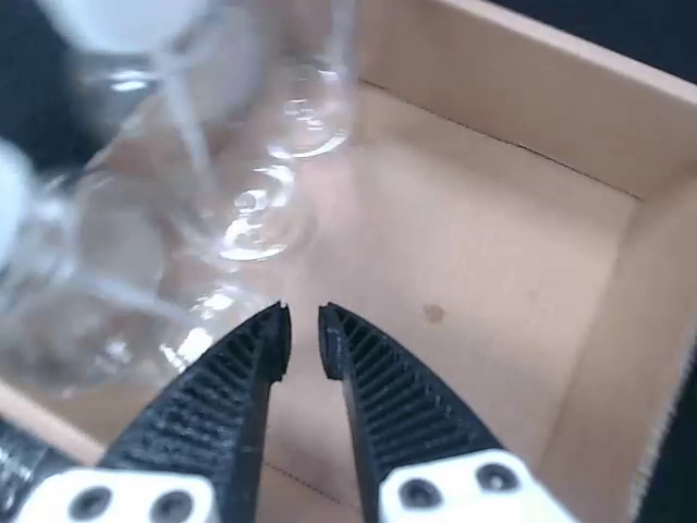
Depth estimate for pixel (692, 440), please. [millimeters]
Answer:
Approx. 183 mm
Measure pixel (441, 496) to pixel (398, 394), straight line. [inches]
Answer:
Approx. 1.0 in
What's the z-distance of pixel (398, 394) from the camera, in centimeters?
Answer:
Approx. 10.1 cm
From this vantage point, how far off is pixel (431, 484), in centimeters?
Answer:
Approx. 7.8 cm
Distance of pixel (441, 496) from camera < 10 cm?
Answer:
Yes
